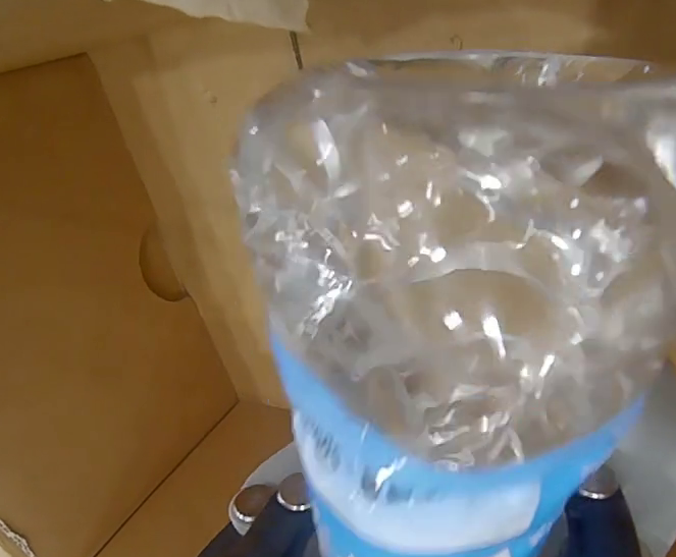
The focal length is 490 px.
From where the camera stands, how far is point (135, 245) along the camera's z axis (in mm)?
275

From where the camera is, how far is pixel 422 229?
5.9 centimetres

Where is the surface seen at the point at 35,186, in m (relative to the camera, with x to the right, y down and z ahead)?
(-0.130, -0.038, 0.231)

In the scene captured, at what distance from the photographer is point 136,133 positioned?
26.0cm

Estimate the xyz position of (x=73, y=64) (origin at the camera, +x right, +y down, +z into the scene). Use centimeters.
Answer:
(-11.7, -9.3, 24.0)

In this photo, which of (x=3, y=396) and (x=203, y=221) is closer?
(x=3, y=396)

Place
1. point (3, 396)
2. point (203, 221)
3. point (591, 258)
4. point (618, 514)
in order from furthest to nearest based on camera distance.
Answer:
point (203, 221) → point (3, 396) → point (618, 514) → point (591, 258)

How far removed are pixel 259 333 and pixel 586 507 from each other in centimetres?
23.5

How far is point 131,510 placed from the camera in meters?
0.279

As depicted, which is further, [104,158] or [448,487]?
[104,158]

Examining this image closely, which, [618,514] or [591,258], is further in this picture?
[618,514]

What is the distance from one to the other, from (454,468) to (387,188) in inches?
1.41

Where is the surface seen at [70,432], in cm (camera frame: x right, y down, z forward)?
(-13.2, 7.8, 25.2)

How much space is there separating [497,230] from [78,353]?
0.248 m

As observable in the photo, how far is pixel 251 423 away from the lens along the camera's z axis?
31.7cm

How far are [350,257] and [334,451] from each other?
0.026 metres

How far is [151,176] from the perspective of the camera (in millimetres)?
272

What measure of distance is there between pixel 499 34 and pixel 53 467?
271mm

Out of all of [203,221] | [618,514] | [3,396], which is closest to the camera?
[618,514]

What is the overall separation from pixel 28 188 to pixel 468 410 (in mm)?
232

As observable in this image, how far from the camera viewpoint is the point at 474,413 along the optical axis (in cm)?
5.7

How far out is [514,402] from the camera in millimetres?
57

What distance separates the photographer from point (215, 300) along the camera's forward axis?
0.300 metres
